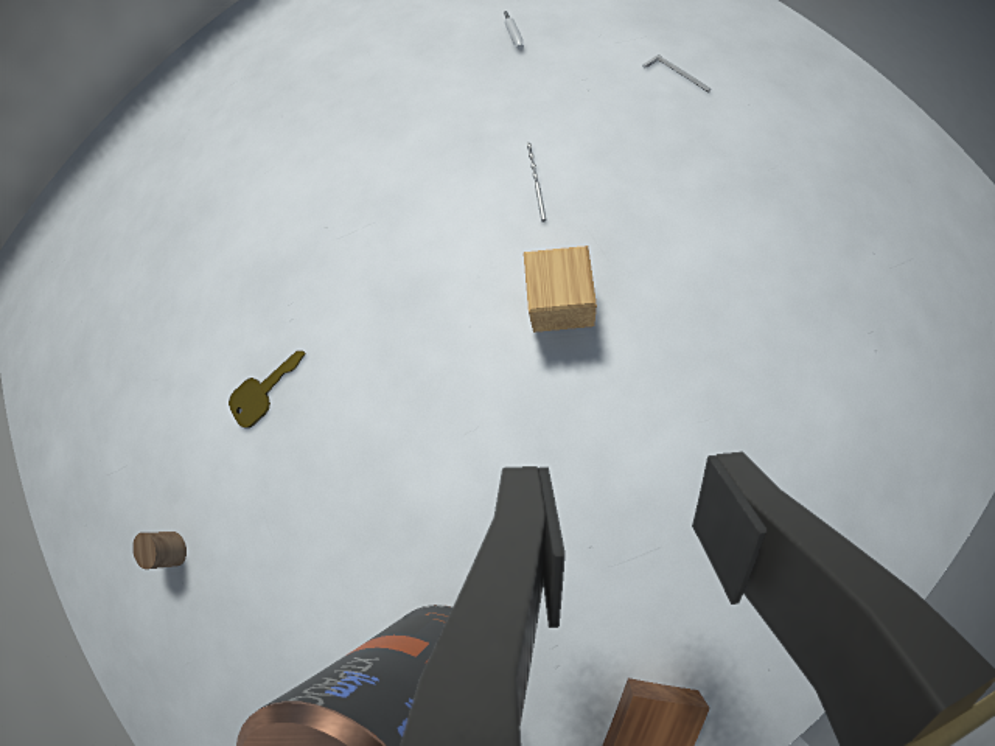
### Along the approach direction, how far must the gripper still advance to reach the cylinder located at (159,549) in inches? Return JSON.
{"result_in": 3.2}

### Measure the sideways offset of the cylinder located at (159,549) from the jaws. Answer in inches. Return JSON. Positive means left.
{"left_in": 8.6}

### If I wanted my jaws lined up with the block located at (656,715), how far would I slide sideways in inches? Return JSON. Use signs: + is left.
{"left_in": -1.6}

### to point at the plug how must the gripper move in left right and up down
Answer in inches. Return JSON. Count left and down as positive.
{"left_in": 0.5, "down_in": -7.0}

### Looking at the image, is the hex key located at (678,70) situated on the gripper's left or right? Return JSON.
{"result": "right"}

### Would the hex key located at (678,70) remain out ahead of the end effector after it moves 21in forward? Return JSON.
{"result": false}

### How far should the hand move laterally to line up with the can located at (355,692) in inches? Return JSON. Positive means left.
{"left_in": 2.6}

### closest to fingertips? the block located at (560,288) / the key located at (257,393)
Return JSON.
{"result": "block"}

